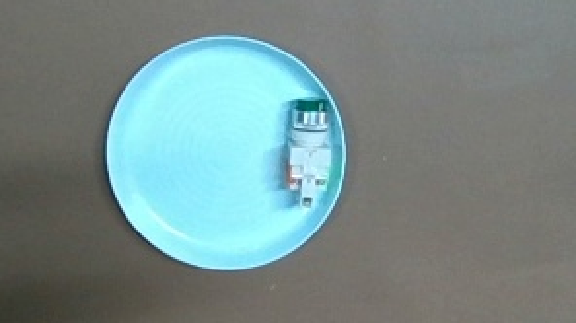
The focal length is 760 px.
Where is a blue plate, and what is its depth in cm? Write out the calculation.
Pixel: (195, 154)
Edges: (106, 152), (347, 152)
Size in pixels = 347 - 106 = 241 px
True size: about 18.8 cm
Distance = focal length * true size / size in pixels = 760 * 18.8 / 241 = 59.3 cm
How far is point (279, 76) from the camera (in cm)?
58.4
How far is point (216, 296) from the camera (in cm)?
62.6
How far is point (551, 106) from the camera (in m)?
0.594
